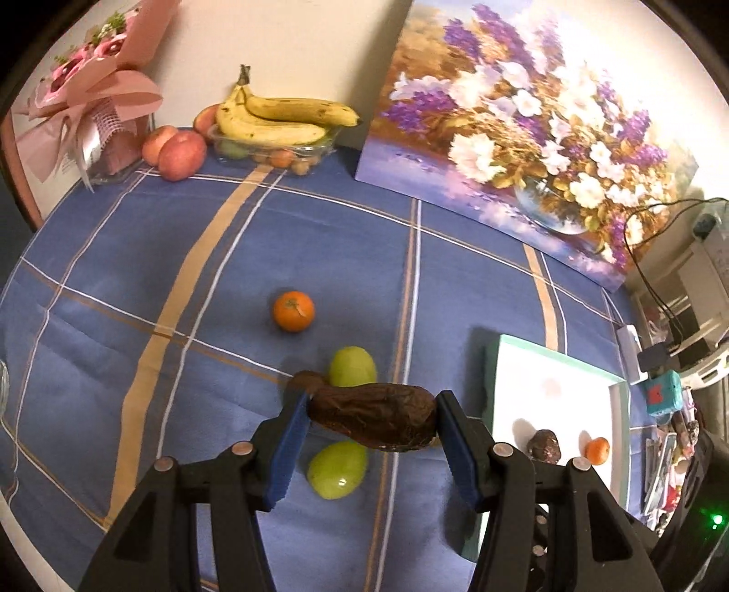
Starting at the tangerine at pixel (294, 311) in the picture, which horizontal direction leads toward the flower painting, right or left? Right.
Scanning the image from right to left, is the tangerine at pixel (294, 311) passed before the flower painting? No.
